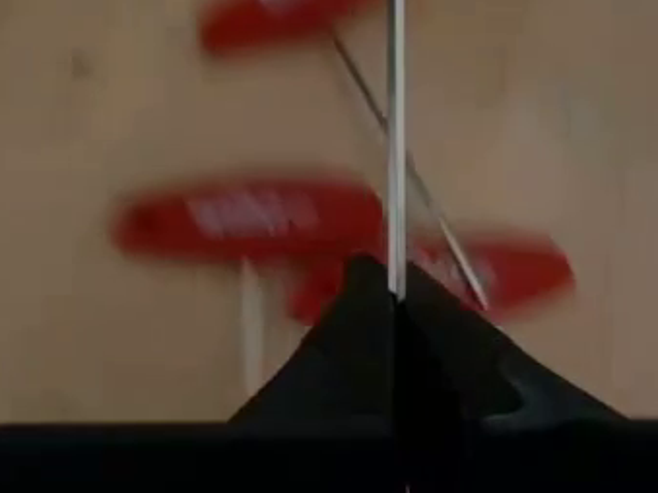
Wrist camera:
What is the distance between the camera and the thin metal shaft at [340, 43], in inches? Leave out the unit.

8.6

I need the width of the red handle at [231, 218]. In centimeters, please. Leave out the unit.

2.4

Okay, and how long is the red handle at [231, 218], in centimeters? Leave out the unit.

8.4

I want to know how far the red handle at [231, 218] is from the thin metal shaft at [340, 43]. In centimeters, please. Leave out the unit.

7.6

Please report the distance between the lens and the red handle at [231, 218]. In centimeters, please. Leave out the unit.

18.2

